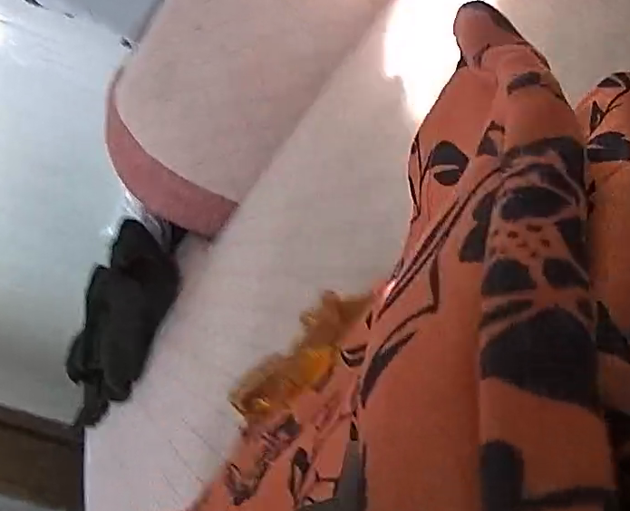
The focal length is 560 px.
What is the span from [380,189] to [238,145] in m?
0.323

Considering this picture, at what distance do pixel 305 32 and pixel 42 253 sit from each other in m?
0.823

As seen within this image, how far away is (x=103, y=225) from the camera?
3.609 feet

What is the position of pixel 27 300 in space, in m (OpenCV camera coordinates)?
(-0.690, 0.092, 1.203)

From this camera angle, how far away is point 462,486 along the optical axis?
64mm

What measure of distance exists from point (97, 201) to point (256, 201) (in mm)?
571

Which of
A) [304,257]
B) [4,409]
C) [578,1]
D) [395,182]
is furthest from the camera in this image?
[4,409]

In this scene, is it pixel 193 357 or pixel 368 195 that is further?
pixel 193 357

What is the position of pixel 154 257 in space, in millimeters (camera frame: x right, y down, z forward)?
(-225, 1, 759)

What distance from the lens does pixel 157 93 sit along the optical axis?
26.55 inches

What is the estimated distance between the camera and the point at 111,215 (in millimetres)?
1089

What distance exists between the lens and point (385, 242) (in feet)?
1.189

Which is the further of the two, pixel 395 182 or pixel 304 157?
pixel 304 157

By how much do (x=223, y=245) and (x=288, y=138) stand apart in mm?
152

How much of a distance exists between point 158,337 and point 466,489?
75.0 centimetres

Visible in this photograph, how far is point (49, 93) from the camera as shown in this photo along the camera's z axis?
0.905 meters

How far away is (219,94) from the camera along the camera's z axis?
64.7 centimetres

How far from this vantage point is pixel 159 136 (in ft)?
2.262

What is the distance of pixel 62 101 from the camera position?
3.019 feet

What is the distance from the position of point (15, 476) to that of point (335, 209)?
1.225 metres

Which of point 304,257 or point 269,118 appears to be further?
point 269,118

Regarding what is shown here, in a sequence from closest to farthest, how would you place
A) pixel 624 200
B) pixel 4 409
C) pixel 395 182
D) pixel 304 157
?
pixel 624 200 → pixel 395 182 → pixel 304 157 → pixel 4 409

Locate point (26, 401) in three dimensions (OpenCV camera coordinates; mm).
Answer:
(-795, 373, 1335)
